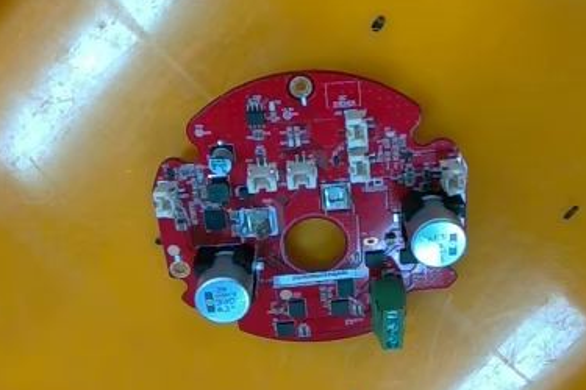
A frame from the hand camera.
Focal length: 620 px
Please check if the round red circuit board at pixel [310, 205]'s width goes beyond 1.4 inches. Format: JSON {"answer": true}
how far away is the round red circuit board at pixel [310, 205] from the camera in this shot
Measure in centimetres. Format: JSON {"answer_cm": 18.0}
